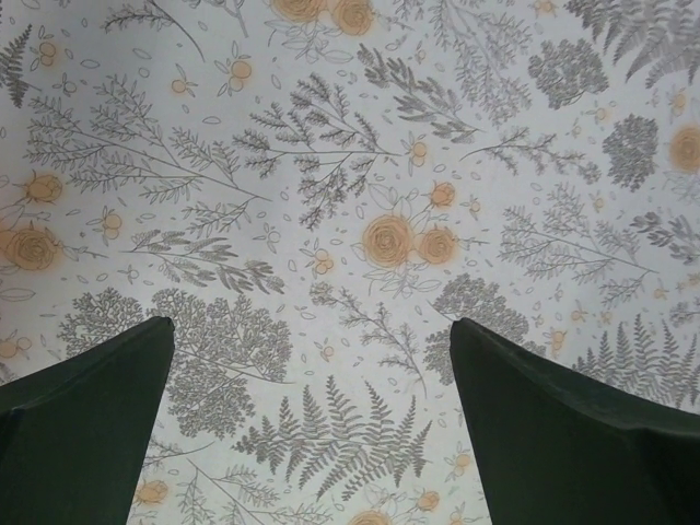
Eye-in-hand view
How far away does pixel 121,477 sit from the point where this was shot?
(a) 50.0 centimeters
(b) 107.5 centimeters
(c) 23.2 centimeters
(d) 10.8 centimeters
d
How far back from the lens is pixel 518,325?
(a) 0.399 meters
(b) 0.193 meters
a
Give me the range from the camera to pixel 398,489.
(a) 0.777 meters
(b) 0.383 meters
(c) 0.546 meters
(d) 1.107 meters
b
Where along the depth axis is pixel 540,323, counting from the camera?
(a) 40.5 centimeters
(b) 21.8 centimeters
a
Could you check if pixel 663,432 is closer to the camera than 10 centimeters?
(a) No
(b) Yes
b
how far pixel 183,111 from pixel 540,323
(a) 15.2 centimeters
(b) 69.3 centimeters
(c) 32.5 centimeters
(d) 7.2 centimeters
c
